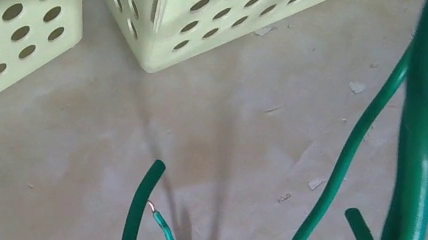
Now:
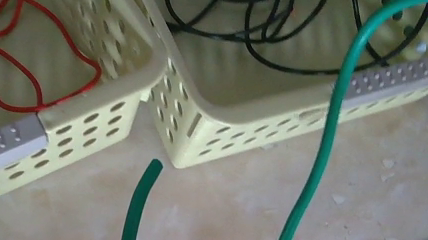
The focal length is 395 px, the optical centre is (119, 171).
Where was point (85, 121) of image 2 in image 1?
[5, 18]
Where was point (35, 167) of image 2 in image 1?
out of view
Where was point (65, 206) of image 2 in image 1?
[13, 140]
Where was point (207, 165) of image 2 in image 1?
[187, 64]
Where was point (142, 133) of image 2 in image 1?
[100, 34]
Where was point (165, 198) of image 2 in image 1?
[138, 113]
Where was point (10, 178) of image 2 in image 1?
out of view
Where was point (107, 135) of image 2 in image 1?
[50, 39]
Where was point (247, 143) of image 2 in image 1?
[236, 26]
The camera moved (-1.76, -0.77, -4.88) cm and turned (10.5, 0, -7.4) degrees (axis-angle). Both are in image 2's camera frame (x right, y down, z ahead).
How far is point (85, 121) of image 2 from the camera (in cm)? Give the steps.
Same point in image 1: (5, 18)
Lens distortion: small
Corrected for the turn = (5, 18) rotated by (-10.5, 0, 7.4) degrees = (26, 84)
Parallax in x = 26 - 85 = -59 px
Pixels from centre = 26 - 119 = -93 px
Depth = (focal length * move right - pixels from centre * move ahead) / parallax = (395 * (-1.76) - (-93) * (-4.88)) / (-59) = (-695.2 - 453.84) / (-59) = -1149.04 / (-59) = 19.5 cm
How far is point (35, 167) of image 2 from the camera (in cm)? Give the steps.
Same point in image 1: out of view, so can't triangulate
Estimated depth: about 21.4 cm
